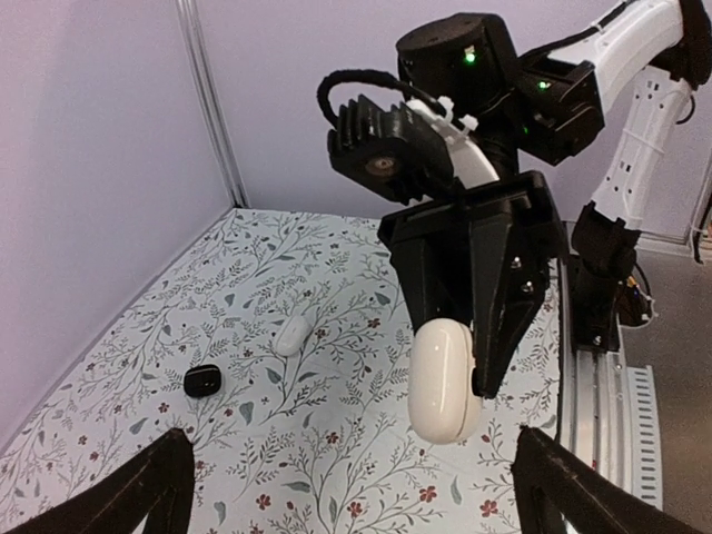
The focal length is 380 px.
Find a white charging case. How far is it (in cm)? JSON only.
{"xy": [443, 405], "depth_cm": 13.6}
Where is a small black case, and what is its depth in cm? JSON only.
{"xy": [204, 381], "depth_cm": 45.0}
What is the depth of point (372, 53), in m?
0.599
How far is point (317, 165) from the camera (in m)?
0.786
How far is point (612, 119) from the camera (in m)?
0.511
